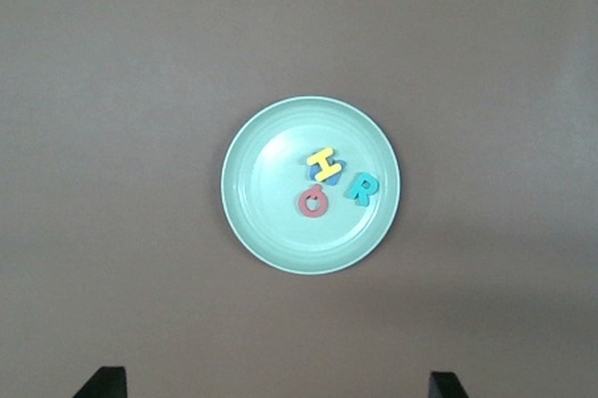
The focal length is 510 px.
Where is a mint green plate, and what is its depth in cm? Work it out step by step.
Position in the image: (267, 237)
Edges: (221, 185), (400, 185)
Apparent span = 400 - 221 = 179 px
True span: about 20.0 cm
Distance = focal length * true span / apparent span = 510 * 20.0 / 179 = 57.0 cm
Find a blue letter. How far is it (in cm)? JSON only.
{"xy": [331, 181], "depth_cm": 59.1}
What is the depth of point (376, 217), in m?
0.588
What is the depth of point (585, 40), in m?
0.583
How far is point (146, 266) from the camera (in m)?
0.608
